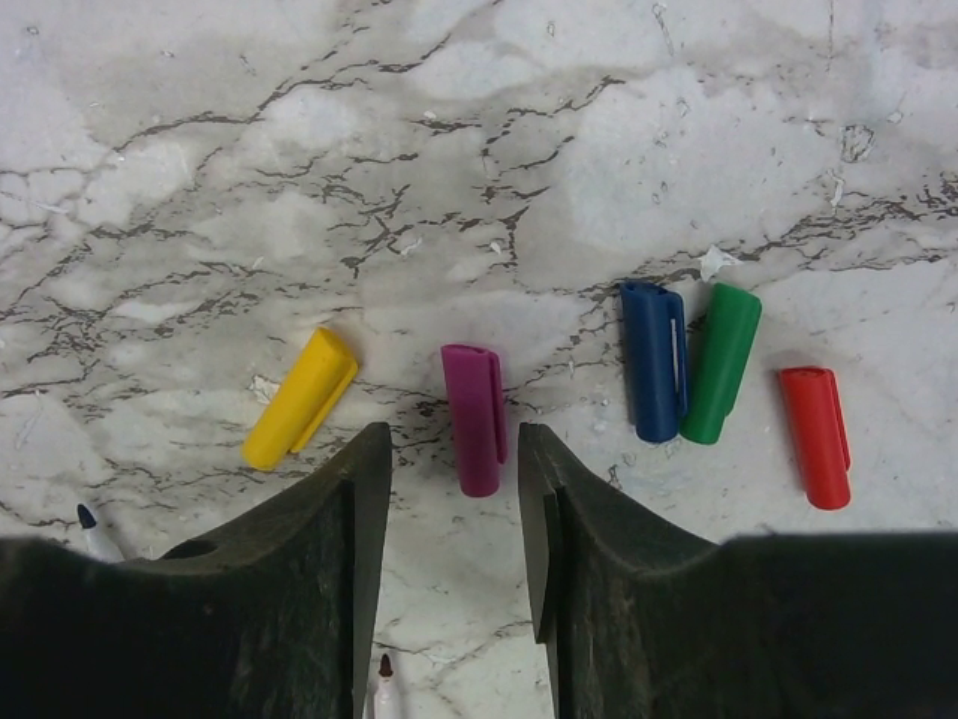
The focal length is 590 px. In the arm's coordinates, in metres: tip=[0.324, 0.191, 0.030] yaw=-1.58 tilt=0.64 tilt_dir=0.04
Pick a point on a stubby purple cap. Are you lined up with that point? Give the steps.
Stubby purple cap: pixel (476, 417)
Going straight down, the gripper lands at: (456, 426)
Gap right in the picture ~ 0.005 m
Gap up in the picture ~ 0.003 m
Picture right, in the arm's axes = (cos(yaw), sin(yaw)) = (cos(-1.58), sin(-1.58)) = (-0.009, -1.000)
Picture up, in the arm's axes = (-sin(yaw), cos(yaw)) = (1.000, -0.009)
Move = gap right * picture right + gap up * picture up = 0.005 * (-0.009, -1.000) + 0.003 * (1.000, -0.009) = (0.003, -0.005) m
Target = tip + move = (0.324, 0.191) + (0.003, -0.005) = (0.327, 0.186) m
Distance to move = sqrt(0.003**2 + (-0.005)**2) = 0.006 m
Lined up (within 0.02 m)? 0.006 < 0.02, so yes
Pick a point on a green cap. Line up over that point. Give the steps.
Green cap: pixel (720, 363)
Going straight down, the gripper lands at: (456, 426)
Gap right in the picture ~ 0.067 m
Gap up in the picture ~ 0.018 m
Picture right, in the arm's axes = (cos(yaw), sin(yaw)) = (cos(-1.58), sin(-1.58)) = (-0.009, -1.000)
Picture up, in the arm's axes = (-sin(yaw), cos(yaw)) = (1.000, -0.009)
Move = gap right * picture right + gap up * picture up = 0.067 * (-0.009, -1.000) + 0.018 * (1.000, -0.009) = (0.017, -0.067) m
Target = tip + move = (0.324, 0.191) + (0.017, -0.067) = (0.341, 0.124) m
Distance to move = sqrt(0.017**2 + (-0.067)**2) = 0.069 m
Already lined up (within 0.02 m)? 0.069 >= 0.02, so no
